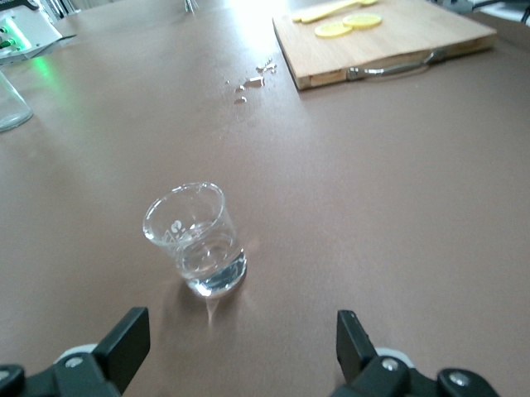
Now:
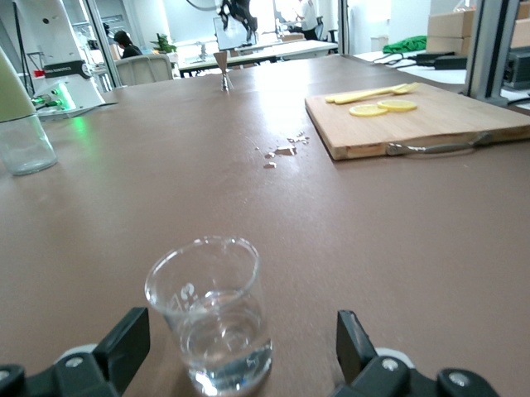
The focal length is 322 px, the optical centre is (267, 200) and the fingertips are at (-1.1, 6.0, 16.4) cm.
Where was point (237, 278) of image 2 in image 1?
[211, 212]
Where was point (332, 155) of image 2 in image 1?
[297, 84]
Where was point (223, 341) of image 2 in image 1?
[209, 258]
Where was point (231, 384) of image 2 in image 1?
[219, 285]
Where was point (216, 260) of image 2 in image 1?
[194, 200]
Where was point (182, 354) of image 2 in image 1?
[180, 270]
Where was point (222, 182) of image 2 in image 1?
[197, 122]
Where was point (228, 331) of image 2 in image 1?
[211, 250]
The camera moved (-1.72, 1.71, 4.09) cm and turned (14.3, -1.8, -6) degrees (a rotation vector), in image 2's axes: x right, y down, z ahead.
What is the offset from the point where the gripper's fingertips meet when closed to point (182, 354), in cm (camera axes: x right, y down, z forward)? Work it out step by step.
Match in image 1: (180, 270)
Lens distortion: small
Without the rotation = (180, 270) rotated by (-14.3, 1.8, 6) degrees = (172, 350)
Disparity in x = 172 − 182 = -10 px
Pixels from centre = 172 − 267 = -95 px
Depth = (focal length × move right − pixels from centre × move ahead) / disparity = (322 × (-1.72) − (-95) × 4.09) / (-10) = (-553.84 − (-388.55)) / (-10) = -165.29 / (-10) = 16.5 cm
Right of the camera = (x − centre x) × depth / focal length = (182 − 267) × 16.5 / 322 = -4.4 cm
Down from the camera = (y − centre y) × depth / focal length = (354 − 200) × 16.5 / 322 = 7.9 cm
Offset = (right, down, depth) − fingertips = (-4.4, 7.9, 16.5) − (-1.1, 6.0, 16.4) = (-3.3, 1.9, 0.1) cm
Between the fingers? no
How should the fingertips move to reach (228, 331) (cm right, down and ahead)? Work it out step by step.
Match in image 1: (211, 250)
Lens distortion: small
Without the rotation = (211, 250) rotated by (-14.3, 1.8, 6) degrees = (208, 331)
Disparity in x = 208 − 228 = -20 px
Pixels from centre = 208 − 267 = -59 px
Depth = (focal length × move right − pixels from centre × move ahead) / disparity = (322 × (-1.72) − (-59) × 4.09) / (-20) = (-553.84 − (-241.31)) / (-20) = -312.53 / (-20) = 15.6 cm
Right of the camera = (x − centre x) × depth / focal length = (228 − 267) × 15.6 / 322 = -1.9 cm
Down from the camera = (y − centre y) × depth / focal length = (331 − 200) × 15.6 / 322 = 6.3 cm
Offset = (right, down, depth) − fingertips = (-1.9, 6.3, 15.6) − (-1.1, 6.0, 16.4) = (-0.8, 0.3, -0.8) cm
Between the fingers? yes
